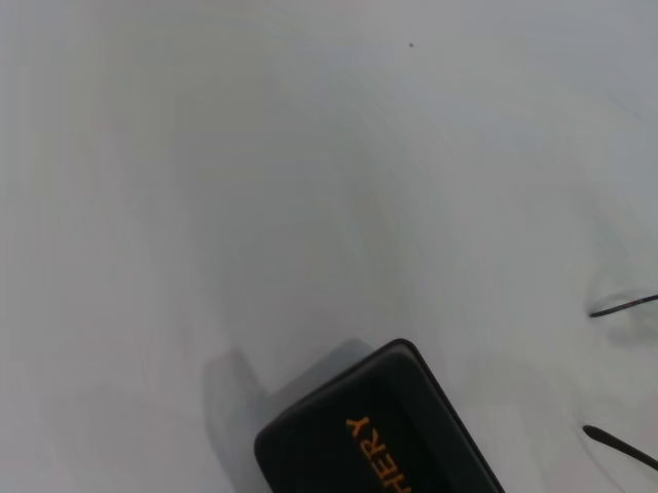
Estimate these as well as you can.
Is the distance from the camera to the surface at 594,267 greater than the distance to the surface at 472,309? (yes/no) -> yes
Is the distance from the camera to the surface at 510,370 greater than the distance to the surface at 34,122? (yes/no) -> yes
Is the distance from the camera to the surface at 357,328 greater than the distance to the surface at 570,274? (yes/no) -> no
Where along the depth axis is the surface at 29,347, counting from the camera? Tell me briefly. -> Maybe 215 mm.
